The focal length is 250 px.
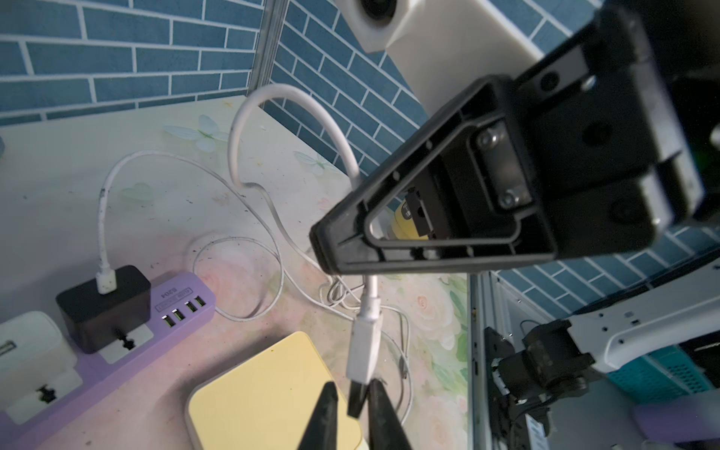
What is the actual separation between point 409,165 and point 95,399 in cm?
28.5

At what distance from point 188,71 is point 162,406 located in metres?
0.524

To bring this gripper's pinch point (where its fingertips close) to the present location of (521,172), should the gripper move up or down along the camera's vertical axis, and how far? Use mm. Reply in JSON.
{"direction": "up", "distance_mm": 72}

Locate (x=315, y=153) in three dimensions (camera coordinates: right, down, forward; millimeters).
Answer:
(-89, -201, 623)

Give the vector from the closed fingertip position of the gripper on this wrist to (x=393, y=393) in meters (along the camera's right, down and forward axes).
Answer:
(0.056, 0.141, 0.242)

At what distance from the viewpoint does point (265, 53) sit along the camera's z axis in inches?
23.36

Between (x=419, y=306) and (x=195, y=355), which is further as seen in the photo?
(x=419, y=306)

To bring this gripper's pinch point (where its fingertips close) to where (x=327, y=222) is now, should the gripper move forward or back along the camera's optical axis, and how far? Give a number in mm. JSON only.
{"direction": "back", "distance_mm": 19}

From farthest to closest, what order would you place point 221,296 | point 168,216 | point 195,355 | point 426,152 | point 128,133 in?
point 128,133 → point 168,216 → point 221,296 → point 195,355 → point 426,152

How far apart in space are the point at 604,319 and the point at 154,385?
51.8 cm

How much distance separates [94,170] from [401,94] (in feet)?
1.778

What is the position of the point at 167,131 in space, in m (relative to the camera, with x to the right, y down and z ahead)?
(-0.310, -0.172, 0.423)

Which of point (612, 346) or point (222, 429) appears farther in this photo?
point (612, 346)

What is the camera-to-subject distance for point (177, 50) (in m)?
0.437

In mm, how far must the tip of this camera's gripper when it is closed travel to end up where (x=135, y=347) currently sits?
219

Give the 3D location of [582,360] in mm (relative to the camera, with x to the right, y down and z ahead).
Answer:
(305, 147, 331)

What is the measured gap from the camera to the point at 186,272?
273 millimetres

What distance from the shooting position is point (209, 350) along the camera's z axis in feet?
0.866

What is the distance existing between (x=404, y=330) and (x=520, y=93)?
1.228 feet

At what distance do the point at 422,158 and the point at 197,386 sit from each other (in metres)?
0.280

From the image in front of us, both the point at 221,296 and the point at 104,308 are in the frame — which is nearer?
the point at 104,308

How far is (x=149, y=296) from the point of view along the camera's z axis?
20.6 centimetres

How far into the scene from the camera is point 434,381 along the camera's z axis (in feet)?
1.258

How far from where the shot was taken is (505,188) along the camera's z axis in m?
0.090

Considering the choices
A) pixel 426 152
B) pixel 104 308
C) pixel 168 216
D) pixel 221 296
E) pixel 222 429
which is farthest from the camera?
pixel 168 216

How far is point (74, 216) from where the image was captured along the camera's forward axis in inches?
10.95

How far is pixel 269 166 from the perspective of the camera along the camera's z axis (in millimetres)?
500
